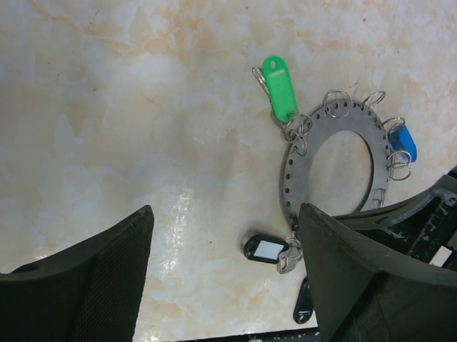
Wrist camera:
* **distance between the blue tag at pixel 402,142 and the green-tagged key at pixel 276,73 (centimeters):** 16.7
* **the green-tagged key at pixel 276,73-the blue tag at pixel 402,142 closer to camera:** green-tagged key
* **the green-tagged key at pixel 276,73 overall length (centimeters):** 4.9
